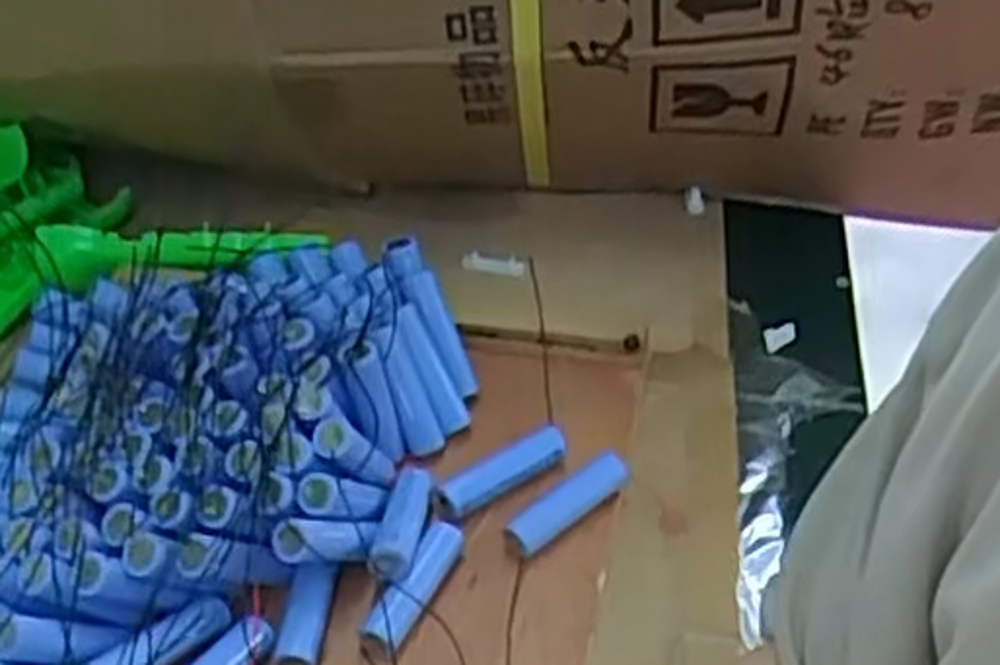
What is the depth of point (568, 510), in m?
0.583
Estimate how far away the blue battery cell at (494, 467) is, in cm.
60.6
